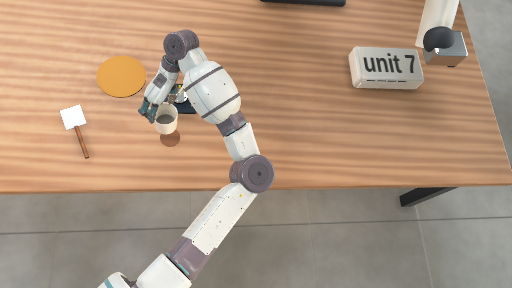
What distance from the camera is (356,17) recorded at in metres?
1.95

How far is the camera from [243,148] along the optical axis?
115.1 centimetres

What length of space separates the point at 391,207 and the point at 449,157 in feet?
2.45

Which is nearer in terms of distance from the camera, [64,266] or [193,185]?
[193,185]

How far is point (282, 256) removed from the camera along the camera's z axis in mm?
2191

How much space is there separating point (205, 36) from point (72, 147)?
0.75 meters

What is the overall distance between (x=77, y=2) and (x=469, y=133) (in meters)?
1.88

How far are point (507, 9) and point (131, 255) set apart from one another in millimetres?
3417

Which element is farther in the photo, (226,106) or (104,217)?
(104,217)

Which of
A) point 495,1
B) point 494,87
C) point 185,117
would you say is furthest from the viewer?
point 495,1

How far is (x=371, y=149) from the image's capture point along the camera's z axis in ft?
5.53

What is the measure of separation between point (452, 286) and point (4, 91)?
8.219ft

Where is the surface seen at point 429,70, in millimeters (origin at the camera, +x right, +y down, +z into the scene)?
(848, -359, 1893)

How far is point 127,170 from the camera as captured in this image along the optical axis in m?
1.49

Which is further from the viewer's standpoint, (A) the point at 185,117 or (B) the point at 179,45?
(A) the point at 185,117

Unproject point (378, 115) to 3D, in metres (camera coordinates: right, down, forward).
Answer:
(0.555, -0.129, 1.754)

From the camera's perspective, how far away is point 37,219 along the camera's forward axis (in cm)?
206.6

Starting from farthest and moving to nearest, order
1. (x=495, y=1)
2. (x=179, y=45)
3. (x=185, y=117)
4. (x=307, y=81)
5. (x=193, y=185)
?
(x=495, y=1), (x=307, y=81), (x=185, y=117), (x=193, y=185), (x=179, y=45)

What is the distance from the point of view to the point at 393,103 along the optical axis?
1.79 meters

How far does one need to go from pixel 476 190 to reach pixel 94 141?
91.89 inches

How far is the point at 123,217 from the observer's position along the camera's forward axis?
7.011ft

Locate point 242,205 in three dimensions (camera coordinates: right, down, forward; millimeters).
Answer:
(-39, 179, 1124)

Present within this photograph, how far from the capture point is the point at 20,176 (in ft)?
4.67
